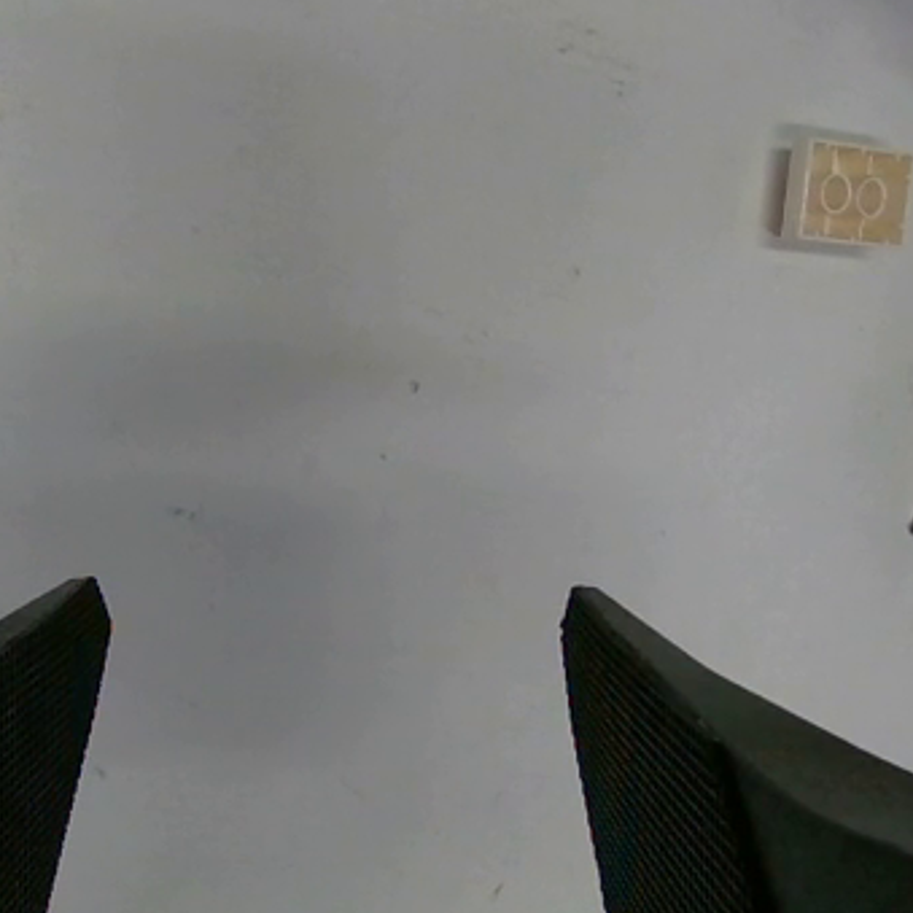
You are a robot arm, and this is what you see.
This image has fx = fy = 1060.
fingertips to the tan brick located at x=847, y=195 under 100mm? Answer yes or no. no
